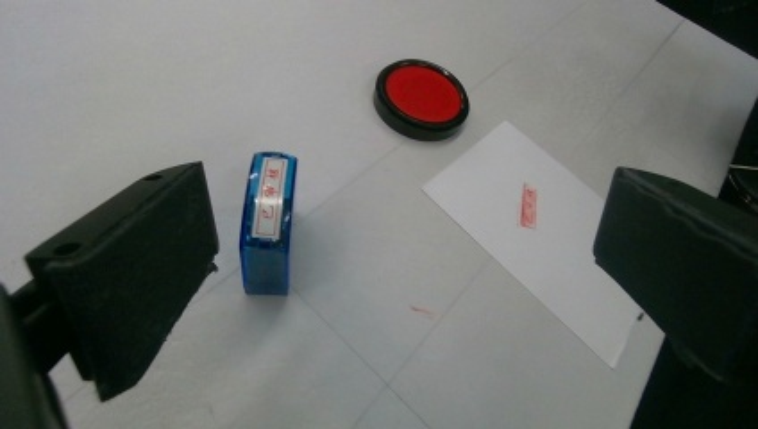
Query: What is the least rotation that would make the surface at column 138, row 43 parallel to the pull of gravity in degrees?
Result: 90°
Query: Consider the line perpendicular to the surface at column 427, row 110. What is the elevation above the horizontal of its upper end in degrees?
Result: 89°
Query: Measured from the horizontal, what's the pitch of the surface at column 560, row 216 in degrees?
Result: 0°
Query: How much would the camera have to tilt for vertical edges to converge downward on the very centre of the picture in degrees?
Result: 33°
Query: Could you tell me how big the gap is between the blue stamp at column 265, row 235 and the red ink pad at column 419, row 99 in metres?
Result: 0.100 m
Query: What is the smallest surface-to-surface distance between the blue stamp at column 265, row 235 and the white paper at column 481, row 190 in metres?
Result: 0.095 m
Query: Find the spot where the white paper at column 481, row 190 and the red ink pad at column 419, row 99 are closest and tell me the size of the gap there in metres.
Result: 0.015 m
